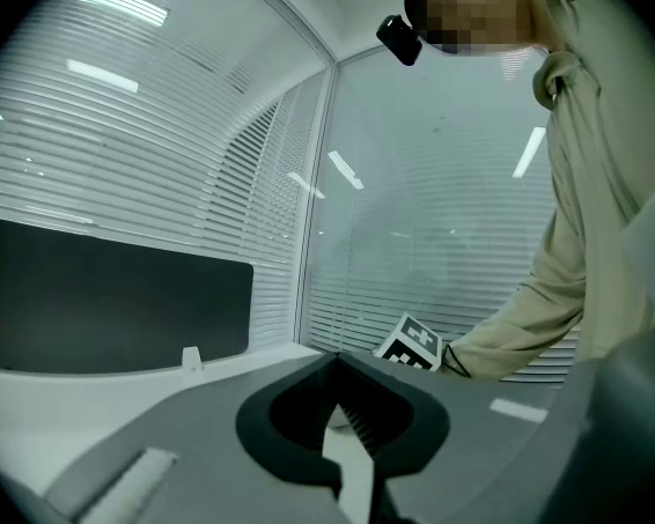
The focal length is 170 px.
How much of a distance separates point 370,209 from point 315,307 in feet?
1.40

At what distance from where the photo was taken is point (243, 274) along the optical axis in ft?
1.42

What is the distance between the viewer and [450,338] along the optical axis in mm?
407

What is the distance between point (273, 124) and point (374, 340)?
32.77 inches

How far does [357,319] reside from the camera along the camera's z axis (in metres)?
0.57

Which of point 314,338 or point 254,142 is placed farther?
point 314,338

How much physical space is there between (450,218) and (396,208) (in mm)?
180

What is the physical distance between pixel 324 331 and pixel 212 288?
0.42 metres

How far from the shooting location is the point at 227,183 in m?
0.43

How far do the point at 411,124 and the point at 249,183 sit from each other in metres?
0.66

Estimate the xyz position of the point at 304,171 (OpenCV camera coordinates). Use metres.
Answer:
(-0.099, -0.382, 0.699)

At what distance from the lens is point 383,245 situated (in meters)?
0.56

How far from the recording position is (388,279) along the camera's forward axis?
1.771 feet

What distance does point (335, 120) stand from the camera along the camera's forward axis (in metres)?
0.79

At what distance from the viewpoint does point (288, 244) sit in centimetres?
63.9

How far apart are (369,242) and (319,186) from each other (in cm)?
35.7

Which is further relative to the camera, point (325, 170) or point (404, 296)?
point (325, 170)

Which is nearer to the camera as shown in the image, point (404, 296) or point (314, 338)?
point (404, 296)

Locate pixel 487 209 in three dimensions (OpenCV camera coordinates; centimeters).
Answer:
(47.8, -16.7, 39.7)

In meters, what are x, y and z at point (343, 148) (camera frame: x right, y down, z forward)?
(0.064, -0.521, 0.725)

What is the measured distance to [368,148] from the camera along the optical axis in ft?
2.14
